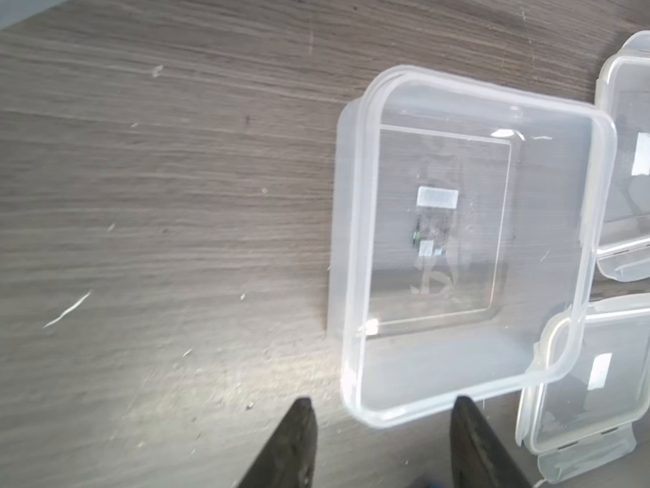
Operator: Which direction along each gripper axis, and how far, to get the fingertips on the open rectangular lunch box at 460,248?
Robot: Right: 6.8 centimetres, down: 4.9 centimetres, forward: 17.2 centimetres
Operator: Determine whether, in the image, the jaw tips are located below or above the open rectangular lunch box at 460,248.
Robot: Below
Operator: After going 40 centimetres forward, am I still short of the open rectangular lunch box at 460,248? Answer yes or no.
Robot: No
